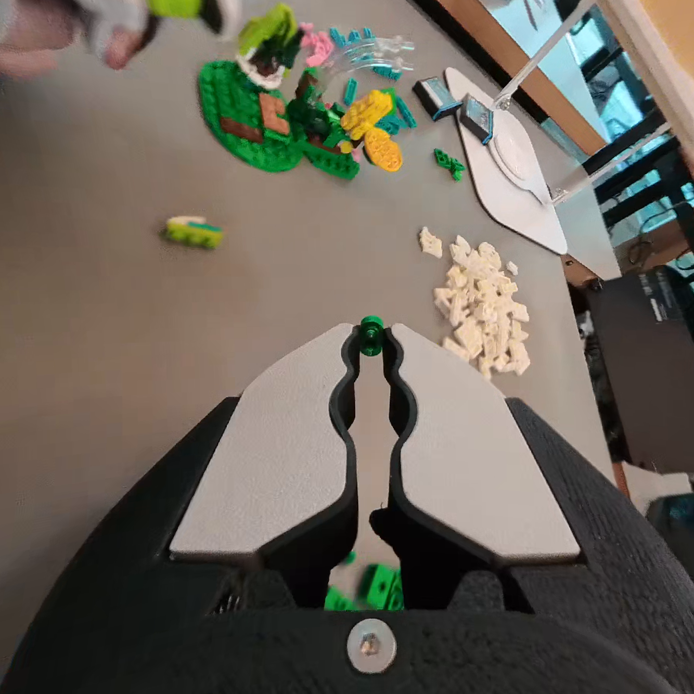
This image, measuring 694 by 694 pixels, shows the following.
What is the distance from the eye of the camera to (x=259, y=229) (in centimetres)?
23.9

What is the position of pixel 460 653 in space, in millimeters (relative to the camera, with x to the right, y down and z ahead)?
(13, 36, 48)

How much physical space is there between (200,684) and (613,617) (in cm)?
5.2

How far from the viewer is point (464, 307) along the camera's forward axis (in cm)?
32.0

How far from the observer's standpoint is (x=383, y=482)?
0.22 meters

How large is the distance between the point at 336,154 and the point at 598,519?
28.1cm

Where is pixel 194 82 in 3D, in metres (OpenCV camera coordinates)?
(-0.087, -0.154, 0.254)

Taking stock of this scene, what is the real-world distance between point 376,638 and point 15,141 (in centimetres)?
22.7

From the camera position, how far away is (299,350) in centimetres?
11.3

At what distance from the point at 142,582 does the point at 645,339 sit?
572mm

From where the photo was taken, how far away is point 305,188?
0.27 meters

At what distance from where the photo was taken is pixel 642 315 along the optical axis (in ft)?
1.61

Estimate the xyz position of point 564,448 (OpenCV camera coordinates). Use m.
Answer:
(0.043, 0.020, 0.079)

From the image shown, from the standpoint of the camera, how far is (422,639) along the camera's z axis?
0.05 m

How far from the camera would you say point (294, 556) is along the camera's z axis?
6.7 cm

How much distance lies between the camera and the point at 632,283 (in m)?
0.52
